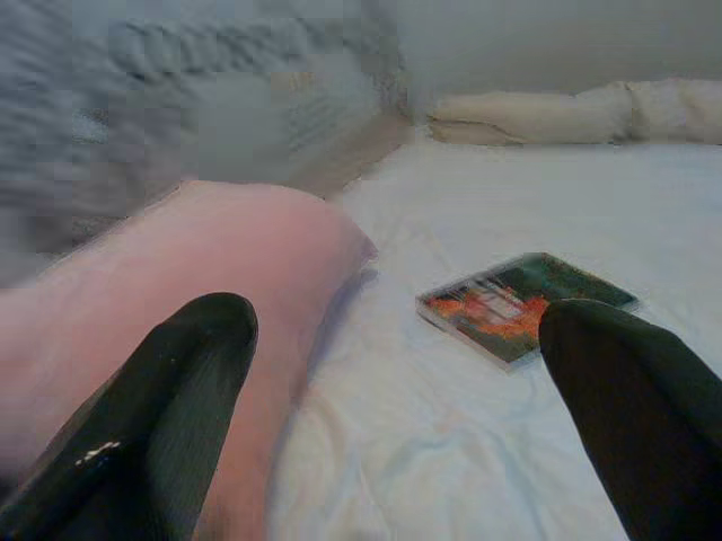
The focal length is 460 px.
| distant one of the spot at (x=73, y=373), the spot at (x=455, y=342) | the spot at (x=455, y=342) |
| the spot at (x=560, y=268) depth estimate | 583mm |
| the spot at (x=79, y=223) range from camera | 461mm |
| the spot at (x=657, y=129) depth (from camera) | 1070mm |
